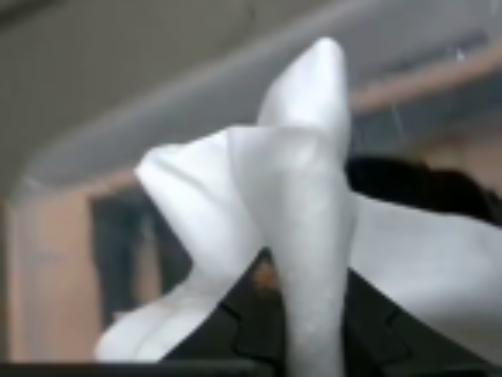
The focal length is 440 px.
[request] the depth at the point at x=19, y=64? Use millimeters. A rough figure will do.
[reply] 1441
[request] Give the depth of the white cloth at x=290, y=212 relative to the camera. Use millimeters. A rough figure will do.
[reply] 96
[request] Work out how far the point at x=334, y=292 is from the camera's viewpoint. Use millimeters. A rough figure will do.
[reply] 78
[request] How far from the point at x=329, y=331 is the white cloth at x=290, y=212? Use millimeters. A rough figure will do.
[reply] 32
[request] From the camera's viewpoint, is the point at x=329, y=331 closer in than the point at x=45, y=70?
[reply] Yes
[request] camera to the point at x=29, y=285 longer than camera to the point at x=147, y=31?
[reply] No
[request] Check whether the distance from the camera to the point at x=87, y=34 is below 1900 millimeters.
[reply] Yes
